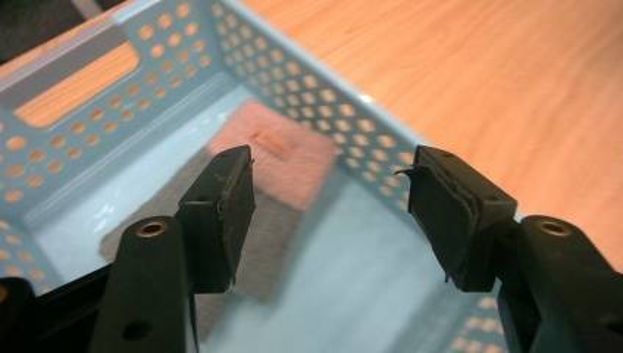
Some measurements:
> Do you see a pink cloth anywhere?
Yes.
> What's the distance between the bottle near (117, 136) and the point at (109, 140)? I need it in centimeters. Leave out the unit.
Bottle not found.
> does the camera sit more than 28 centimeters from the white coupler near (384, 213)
Not visible.
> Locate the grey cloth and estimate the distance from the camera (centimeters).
(257, 243), 20.6 centimeters
